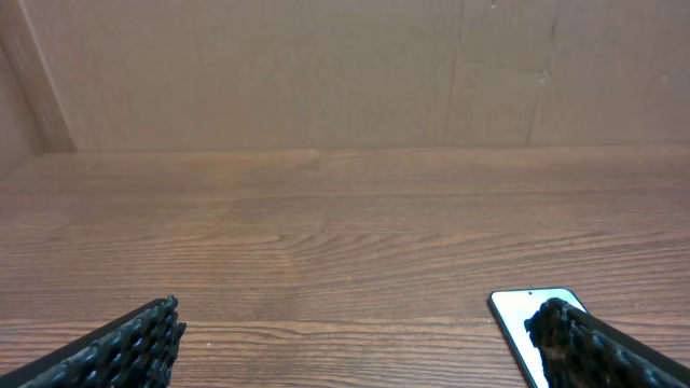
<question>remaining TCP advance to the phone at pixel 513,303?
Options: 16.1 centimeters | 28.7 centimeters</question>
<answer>16.1 centimeters</answer>
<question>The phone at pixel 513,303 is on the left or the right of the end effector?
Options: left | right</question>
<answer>right</answer>
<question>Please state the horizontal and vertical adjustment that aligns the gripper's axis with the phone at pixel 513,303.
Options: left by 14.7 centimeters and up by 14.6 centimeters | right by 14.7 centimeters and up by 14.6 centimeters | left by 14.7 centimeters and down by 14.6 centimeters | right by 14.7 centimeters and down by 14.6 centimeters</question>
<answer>right by 14.7 centimeters and down by 14.6 centimeters</answer>
